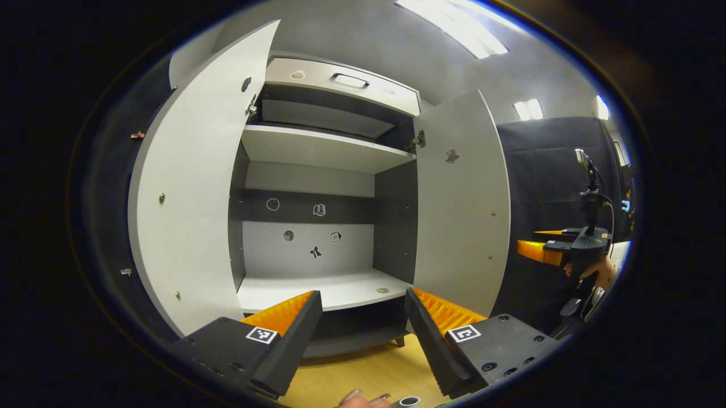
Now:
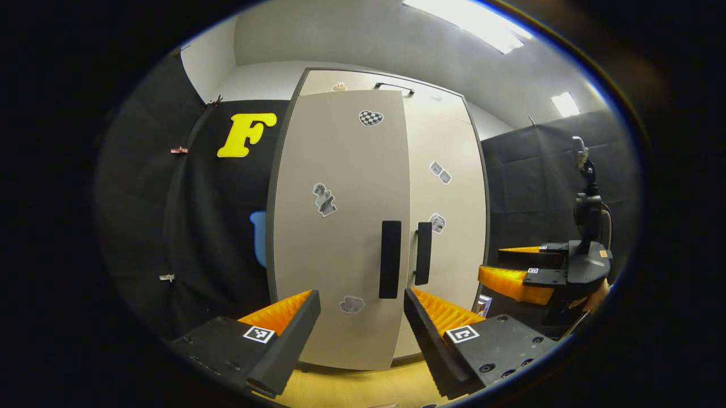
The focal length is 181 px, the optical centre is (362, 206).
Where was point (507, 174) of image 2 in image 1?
hidden
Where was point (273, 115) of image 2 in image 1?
hidden
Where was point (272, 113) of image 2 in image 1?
hidden
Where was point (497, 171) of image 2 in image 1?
hidden
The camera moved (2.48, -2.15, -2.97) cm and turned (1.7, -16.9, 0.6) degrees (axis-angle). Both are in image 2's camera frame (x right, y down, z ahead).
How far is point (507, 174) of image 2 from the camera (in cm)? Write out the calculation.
In image 1: hidden, so can't triangulate
Depth by eye ~ 99.9 cm
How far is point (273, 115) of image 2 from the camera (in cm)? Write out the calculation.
In image 1: hidden, so can't triangulate
Depth by eye ~ 88.9 cm
